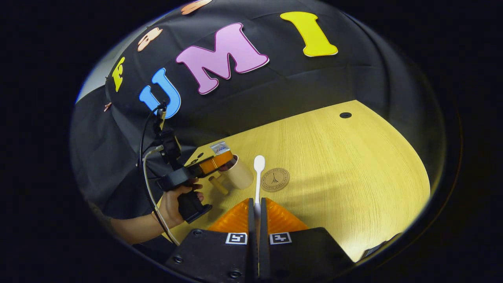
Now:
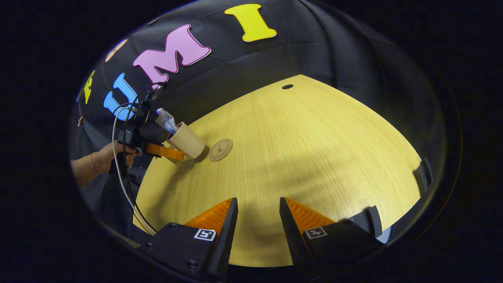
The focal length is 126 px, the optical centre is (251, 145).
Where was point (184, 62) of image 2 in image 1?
[237, 68]
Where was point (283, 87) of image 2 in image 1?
[340, 115]
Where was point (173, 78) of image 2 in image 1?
[224, 85]
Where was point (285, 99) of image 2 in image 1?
[345, 132]
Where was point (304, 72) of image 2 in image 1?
[359, 98]
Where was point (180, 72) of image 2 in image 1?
[232, 79]
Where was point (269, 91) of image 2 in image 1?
[327, 116]
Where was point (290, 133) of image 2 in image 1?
[353, 178]
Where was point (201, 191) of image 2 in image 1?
hidden
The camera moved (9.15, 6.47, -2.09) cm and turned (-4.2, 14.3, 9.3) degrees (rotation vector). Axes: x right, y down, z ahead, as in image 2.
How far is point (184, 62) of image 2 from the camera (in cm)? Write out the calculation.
Same point in image 1: (237, 68)
Lens distortion: too large to triangulate
Estimated depth ≈ 38.5 cm
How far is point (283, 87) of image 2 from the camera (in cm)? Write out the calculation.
Same point in image 1: (340, 115)
Lens distortion: too large to triangulate
Estimated depth ≈ 49.6 cm
